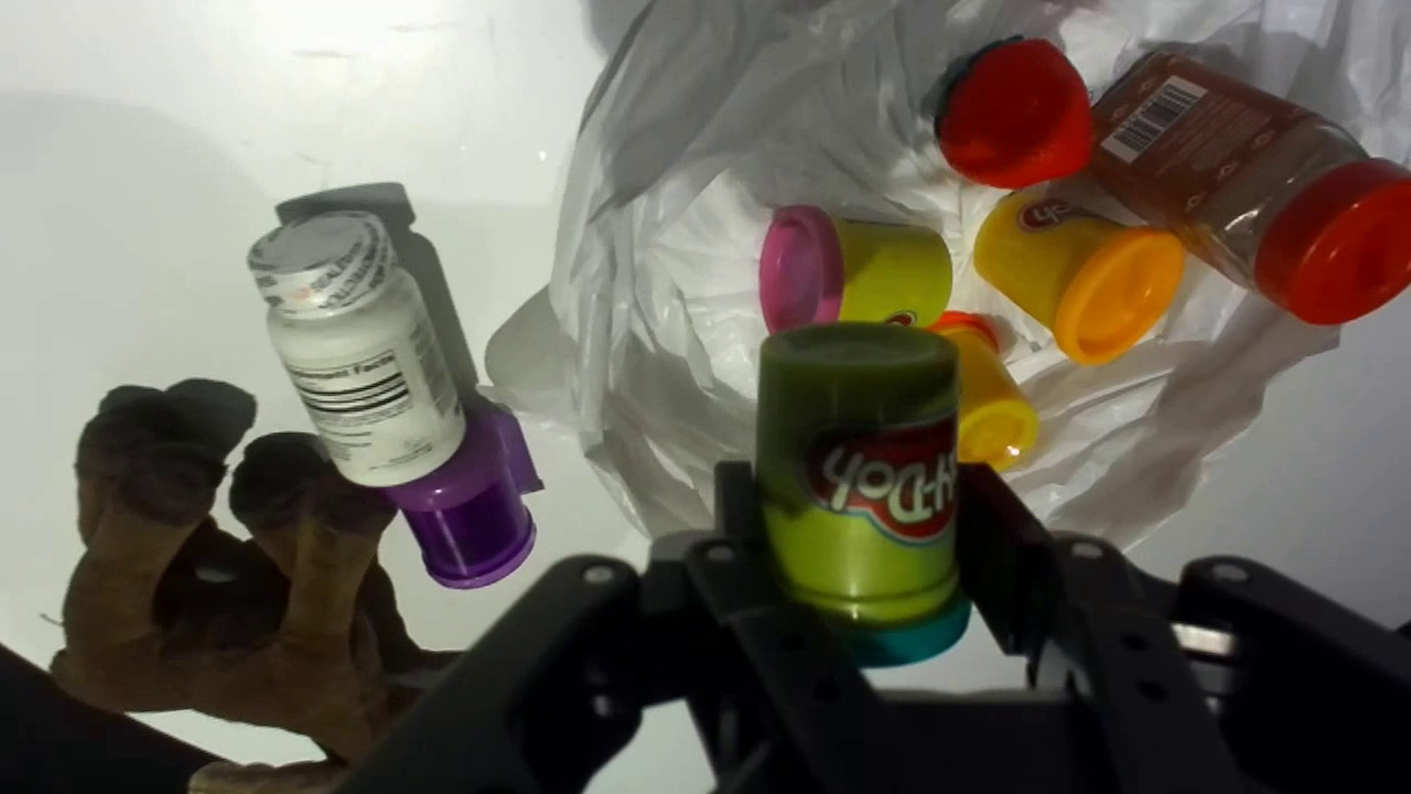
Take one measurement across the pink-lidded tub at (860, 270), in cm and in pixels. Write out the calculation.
Actual size ~ 6.8 cm
Edge pixels: (759, 270), (951, 263)
Size in the image = sqrt((951 - 759)**2 + (270 - 263)**2) = 192 px
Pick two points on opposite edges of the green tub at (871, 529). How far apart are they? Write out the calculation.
Actual size ~ 3.5 cm
Edge pixels: (759, 498), (957, 490)
Size in the image = sqrt((957 - 759)**2 + (498 - 490)**2) = 198 px
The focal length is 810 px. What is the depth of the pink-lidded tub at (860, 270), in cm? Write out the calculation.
Depth = focal length * actual size / size in the image = 810 * 6.8 / 192 = 28.7 cm
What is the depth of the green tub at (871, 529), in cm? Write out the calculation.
Depth = focal length * actual size / size in the image = 810 * 3.5 / 198 = 14.3 cm
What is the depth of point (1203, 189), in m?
0.243
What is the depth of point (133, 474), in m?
0.262
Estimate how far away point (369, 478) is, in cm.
27.2
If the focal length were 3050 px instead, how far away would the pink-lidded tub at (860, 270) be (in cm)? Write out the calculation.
Depth = focal length * actual size / size in the image = 3050 * 6.8 / 192 = 108.0 cm
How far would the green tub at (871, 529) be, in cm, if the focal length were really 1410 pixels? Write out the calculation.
Depth = focal length * actual size / size in the image = 1410 * 3.5 / 198 = 24.9 cm
